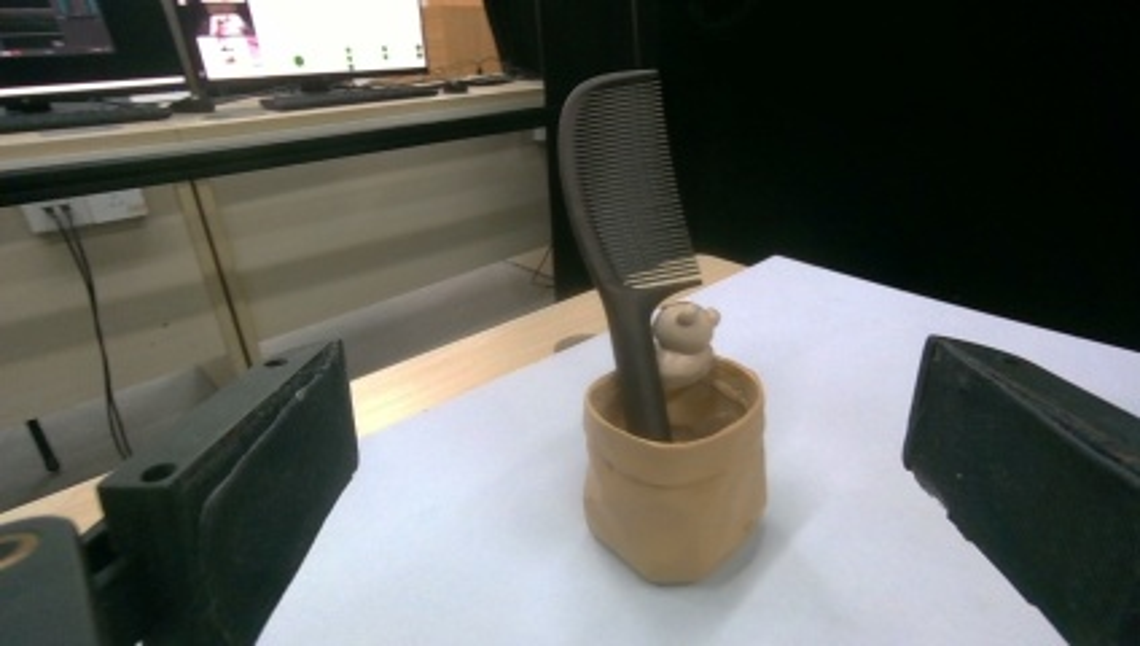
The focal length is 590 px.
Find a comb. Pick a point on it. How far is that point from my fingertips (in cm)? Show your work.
Where the fingertips would meet: pixel (620, 361), depth ~ 11.4 cm
Comb: pixel (614, 160), depth ~ 26.0 cm
Forward = object depth - fingertip depth = 26.0 - 11.4 = 14.6 cm
Right of the fingertips ~ 1.0 cm
Down from the fingertips ~ -8.0 cm
Straight-line distance = sqrt(forward**2 + right**2 + down**2) = sqrt(14.6**2 + 1.0**2 + (-8.0)**2) = 16.7 cm
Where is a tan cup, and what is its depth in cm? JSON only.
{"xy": [676, 493], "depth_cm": 22.2}
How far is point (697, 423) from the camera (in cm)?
28.7
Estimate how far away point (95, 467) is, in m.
1.248
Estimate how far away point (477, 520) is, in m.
0.285
